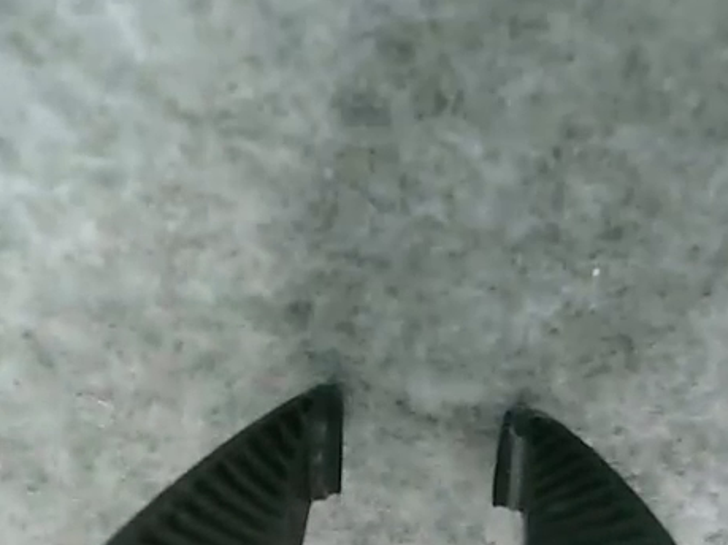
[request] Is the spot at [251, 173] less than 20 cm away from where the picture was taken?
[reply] yes
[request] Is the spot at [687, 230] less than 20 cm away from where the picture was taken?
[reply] yes
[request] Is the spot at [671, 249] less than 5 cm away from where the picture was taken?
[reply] no
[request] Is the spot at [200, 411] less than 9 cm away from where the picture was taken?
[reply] no
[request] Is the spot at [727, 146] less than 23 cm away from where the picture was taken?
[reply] yes
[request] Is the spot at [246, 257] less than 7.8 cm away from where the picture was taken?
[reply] no
